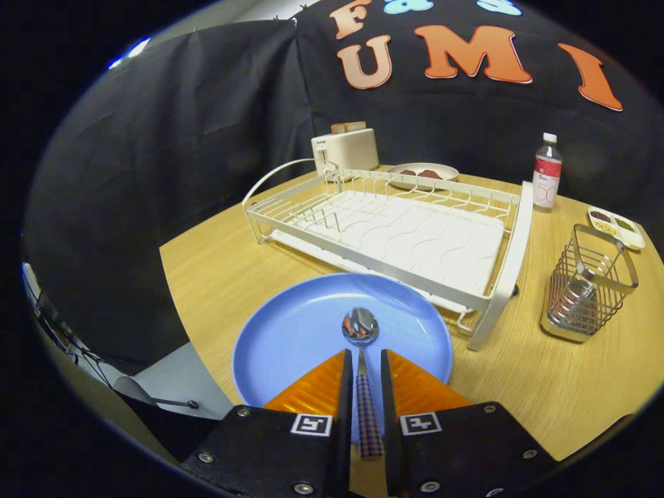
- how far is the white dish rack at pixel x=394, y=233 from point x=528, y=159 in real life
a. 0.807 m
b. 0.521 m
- b
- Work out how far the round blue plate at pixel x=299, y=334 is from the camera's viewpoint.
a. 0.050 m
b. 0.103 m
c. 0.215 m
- c
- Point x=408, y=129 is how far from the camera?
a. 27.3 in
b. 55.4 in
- a
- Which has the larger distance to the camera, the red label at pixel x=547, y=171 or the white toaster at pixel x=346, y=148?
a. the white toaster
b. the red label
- a
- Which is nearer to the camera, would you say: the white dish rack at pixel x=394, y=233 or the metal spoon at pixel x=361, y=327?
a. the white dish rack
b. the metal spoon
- b
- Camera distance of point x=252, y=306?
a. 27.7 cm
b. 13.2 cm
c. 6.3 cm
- a
